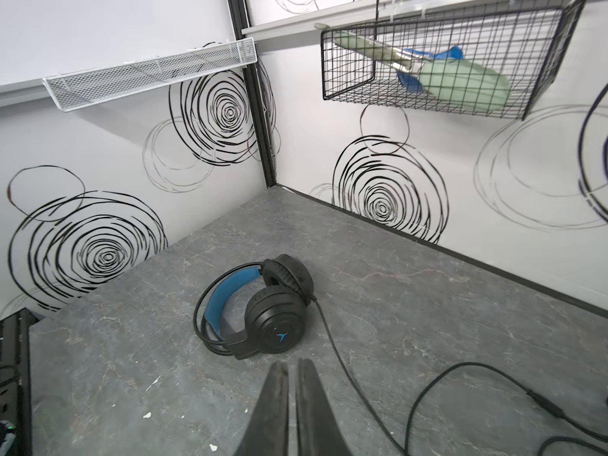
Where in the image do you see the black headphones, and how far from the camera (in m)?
(268,312), 0.369 m

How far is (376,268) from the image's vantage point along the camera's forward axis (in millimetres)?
540

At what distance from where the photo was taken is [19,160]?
1.570 feet

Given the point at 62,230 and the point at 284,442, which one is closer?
the point at 284,442

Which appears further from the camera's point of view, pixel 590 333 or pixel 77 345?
pixel 77 345

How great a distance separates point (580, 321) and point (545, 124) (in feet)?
0.939

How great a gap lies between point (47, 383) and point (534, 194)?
0.880 metres

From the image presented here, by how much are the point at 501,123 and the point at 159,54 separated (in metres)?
0.724

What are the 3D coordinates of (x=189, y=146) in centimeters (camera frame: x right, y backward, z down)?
(-32.8, -70.7, -21.7)

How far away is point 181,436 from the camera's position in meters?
0.340

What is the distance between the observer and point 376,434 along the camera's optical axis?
1.067 ft

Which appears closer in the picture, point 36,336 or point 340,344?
point 340,344

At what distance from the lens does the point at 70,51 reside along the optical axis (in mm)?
480

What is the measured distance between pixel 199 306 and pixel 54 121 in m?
0.470

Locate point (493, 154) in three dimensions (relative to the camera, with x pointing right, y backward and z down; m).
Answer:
(0.331, -0.466, -0.121)

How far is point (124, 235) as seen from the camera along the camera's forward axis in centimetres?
65.4

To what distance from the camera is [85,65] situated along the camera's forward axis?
1.643ft

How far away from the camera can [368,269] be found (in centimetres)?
54.0
